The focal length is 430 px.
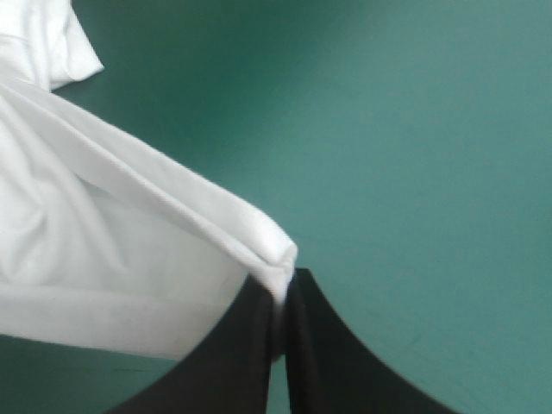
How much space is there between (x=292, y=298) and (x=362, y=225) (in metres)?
0.205

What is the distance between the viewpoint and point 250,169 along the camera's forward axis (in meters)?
0.294

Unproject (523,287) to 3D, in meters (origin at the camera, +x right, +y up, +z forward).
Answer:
(0.174, -0.071, 0.302)

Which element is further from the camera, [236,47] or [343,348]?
[236,47]

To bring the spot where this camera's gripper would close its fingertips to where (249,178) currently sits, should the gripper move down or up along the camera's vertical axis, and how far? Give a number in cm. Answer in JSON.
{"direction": "up", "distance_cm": 3.8}

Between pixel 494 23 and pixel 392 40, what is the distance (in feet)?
0.278

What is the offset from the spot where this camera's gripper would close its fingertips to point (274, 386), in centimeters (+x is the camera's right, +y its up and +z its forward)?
(-0.2, -9.1, 14.3)

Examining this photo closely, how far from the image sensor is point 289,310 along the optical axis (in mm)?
100

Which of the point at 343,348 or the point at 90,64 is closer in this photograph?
the point at 343,348

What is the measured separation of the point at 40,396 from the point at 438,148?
1.001 ft

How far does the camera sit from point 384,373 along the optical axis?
0.233 ft

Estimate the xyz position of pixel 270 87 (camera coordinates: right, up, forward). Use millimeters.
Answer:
(-3, 72, 307)

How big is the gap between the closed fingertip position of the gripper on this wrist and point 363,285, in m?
0.180

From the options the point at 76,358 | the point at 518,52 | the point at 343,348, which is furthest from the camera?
the point at 518,52

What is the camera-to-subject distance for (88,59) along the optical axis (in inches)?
11.67

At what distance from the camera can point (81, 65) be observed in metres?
0.295

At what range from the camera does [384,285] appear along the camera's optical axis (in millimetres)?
291

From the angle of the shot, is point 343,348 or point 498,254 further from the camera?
point 498,254

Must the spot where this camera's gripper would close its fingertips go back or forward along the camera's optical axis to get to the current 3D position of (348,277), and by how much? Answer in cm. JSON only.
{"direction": "forward", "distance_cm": 16.7}

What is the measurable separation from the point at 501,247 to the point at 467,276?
3.4 cm

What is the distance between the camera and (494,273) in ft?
0.987

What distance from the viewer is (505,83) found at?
0.327 metres

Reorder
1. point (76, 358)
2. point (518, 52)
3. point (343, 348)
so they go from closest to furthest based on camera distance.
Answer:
point (343, 348)
point (76, 358)
point (518, 52)

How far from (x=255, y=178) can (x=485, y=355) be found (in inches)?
7.73

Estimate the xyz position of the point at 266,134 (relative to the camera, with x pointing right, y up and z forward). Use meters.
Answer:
(-0.006, 0.038, 0.301)

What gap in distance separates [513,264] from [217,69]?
251 millimetres

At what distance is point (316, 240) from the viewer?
29.1cm
